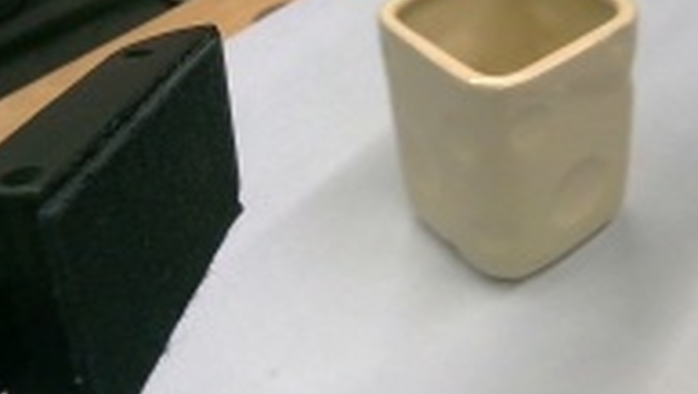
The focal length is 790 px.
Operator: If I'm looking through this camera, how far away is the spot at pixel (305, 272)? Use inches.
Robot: 14.2 inches.
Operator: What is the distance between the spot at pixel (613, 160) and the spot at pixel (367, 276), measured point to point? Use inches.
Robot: 4.6 inches.
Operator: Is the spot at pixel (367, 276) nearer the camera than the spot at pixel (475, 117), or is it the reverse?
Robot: The spot at pixel (475, 117).
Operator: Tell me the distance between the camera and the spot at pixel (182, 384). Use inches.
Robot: 13.1 inches.
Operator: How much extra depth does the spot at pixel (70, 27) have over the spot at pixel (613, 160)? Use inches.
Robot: 64.3 inches.
